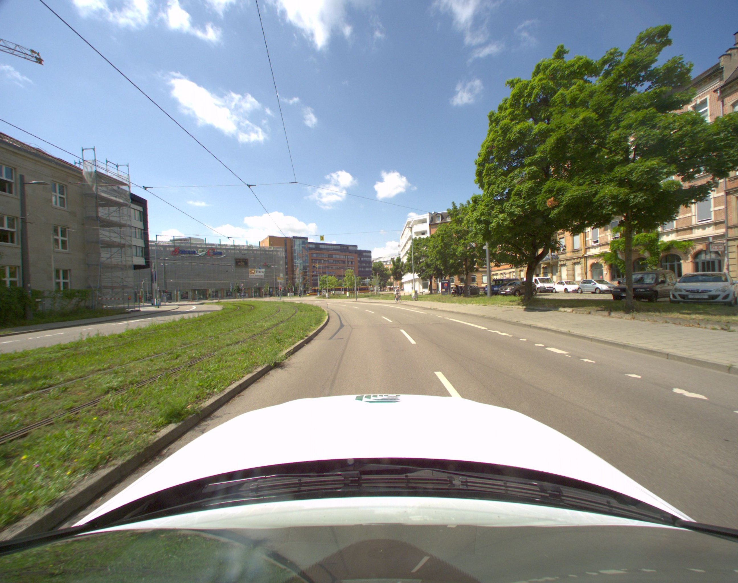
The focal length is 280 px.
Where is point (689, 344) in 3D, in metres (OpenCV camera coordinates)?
(7.21, 1.24, 6.32)

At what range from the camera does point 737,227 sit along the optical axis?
64.5ft

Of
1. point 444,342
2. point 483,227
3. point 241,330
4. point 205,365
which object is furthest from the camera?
point 483,227

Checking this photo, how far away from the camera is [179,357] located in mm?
6350

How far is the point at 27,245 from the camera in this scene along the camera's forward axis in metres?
16.7

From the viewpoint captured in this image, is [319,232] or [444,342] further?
[319,232]

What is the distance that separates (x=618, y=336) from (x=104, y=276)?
3519cm

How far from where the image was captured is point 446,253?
29260mm

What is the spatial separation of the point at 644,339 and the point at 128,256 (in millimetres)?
37019

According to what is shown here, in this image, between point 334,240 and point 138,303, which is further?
point 138,303

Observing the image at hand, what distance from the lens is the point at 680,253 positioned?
23.3 m

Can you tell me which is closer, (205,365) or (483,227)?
(205,365)

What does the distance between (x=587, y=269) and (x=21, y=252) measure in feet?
175

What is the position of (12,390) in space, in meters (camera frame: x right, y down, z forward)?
(-5.69, 1.56, 4.34)

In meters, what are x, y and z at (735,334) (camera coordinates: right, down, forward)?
(8.85, 1.08, 6.77)

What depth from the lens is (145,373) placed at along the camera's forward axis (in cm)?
497

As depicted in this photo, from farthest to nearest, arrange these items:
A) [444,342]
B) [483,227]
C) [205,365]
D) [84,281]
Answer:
[84,281], [483,227], [444,342], [205,365]

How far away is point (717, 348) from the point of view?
5.87 meters

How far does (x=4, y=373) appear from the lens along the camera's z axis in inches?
218

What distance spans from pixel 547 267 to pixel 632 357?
41654mm

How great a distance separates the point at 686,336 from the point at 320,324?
1179 centimetres

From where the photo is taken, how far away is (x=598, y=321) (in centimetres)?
1012

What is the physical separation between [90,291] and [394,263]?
32.4 meters
